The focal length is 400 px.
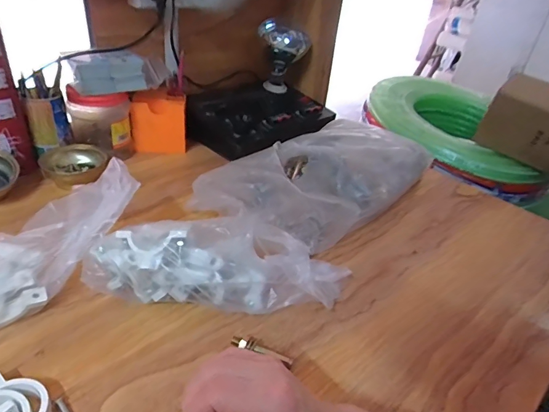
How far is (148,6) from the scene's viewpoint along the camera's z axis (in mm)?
695

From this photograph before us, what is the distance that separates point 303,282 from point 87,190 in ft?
0.92

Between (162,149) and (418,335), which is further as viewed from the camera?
(162,149)

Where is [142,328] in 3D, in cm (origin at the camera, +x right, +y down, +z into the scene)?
(-14.2, 13.2, 43.2)

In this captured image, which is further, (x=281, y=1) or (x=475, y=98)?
(x=475, y=98)

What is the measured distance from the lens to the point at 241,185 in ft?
1.94

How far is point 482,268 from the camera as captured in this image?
58.9 cm

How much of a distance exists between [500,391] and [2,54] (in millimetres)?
746

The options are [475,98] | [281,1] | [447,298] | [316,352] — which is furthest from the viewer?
[475,98]

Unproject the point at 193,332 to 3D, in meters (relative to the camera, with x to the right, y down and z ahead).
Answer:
(-0.087, 0.136, 0.431)

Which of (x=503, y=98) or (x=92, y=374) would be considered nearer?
(x=92, y=374)

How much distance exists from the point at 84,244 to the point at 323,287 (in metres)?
0.28

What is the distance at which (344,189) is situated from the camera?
640 millimetres

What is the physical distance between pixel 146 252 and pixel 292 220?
224 millimetres

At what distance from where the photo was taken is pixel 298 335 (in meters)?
0.45

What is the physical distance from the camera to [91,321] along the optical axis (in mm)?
429

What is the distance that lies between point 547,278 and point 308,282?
1.316ft

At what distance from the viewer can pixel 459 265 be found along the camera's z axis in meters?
0.59

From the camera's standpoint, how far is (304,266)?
0.44m

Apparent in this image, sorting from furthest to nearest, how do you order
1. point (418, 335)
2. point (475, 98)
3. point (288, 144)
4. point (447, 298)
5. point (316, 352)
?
point (475, 98) > point (288, 144) > point (447, 298) > point (418, 335) > point (316, 352)

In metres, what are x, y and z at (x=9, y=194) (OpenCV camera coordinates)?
(-0.405, -0.017, 0.612)

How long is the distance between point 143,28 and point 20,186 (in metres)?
0.35

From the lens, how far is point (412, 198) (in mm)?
734
